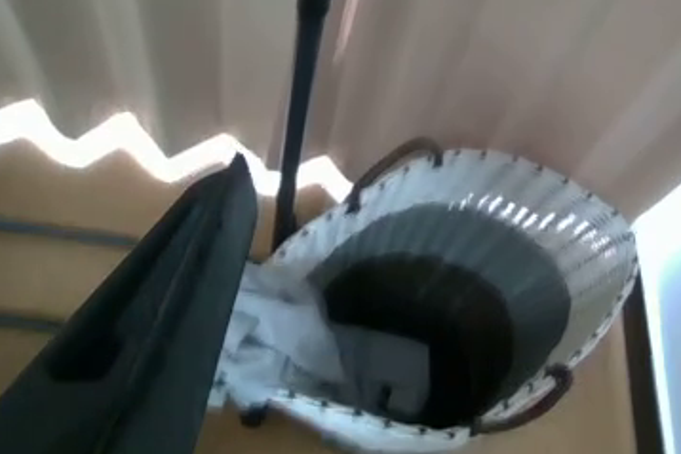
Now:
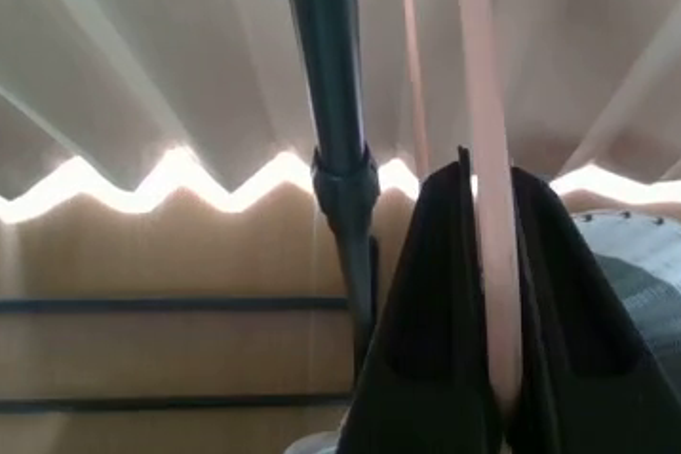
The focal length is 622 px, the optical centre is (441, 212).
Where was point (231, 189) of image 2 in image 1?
[170, 154]
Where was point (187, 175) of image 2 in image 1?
[129, 138]
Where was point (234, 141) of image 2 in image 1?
[187, 113]
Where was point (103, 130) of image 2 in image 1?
[67, 67]
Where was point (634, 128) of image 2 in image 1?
[529, 157]
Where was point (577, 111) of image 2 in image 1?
[483, 131]
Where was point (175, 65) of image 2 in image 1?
[153, 11]
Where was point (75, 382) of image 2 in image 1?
out of view
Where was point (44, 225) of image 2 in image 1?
out of view
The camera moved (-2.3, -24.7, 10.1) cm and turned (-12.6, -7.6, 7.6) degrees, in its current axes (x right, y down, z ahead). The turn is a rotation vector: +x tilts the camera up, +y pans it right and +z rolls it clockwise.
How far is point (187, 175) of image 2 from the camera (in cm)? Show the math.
Same point in image 1: (129, 138)
Lens distortion: small
With the camera's turn undone = (129, 138) rotated by (12.6, 7.6, -7.6) degrees = (200, 39)
Disparity in y = 39 - 175 = -136 px
Pixels from centre = 39 - 212 = -173 px
Depth = (focal length * move down - pixels from centre * move ahead) / disparity = (622 * (-24.7) - (-173) * 10.1) / (-136) = (-15363.4 - (-1747.3)) / (-136) = -13616.1 / (-136) = 100.1 cm
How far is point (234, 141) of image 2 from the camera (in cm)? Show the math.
Same point in image 1: (187, 113)
Lens distortion: small
With the camera's turn undone = (187, 113) rotated by (12.6, 7.6, -7.6) degrees = (248, 4)
Disparity in y = 4 - 141 = -137 px
Pixels from centre = 4 - 212 = -208 px
Depth = (focal length * move down - pixels from centre * move ahead) / disparity = (622 * (-24.7) - (-208) * 10.1) / (-137) = (-15363.4 - (-2100.8)) / (-137) = -13262.6 / (-137) = 96.8 cm
